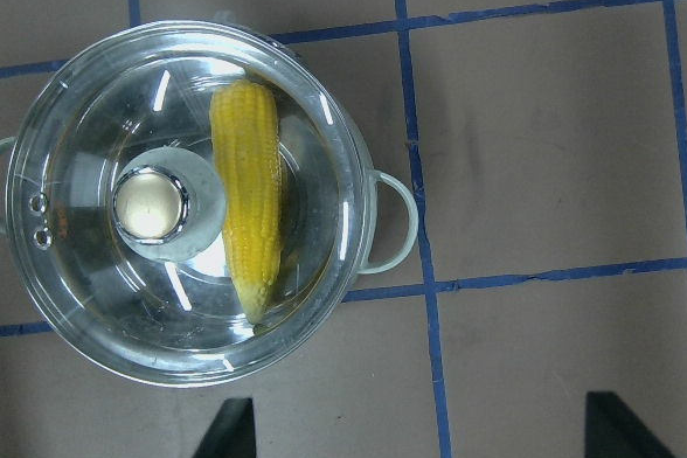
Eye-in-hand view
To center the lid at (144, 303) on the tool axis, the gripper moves 7.5in to the left and 1.5in down.
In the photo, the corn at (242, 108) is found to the left of the gripper.
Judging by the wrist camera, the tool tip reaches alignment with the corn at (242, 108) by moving up.
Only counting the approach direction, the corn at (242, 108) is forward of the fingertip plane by 9.4in.
